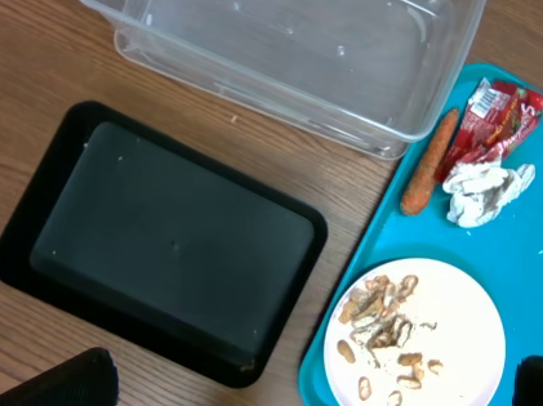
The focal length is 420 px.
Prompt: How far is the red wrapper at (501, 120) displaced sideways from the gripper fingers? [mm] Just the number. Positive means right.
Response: 193

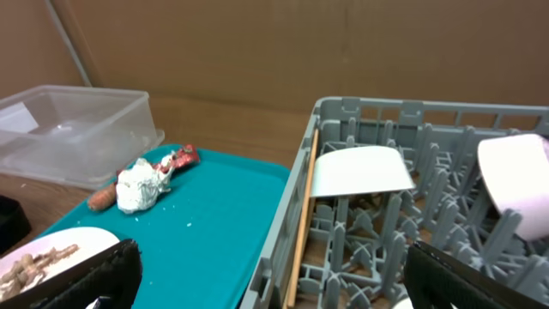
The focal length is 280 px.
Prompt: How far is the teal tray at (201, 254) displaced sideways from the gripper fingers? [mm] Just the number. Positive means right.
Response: -91

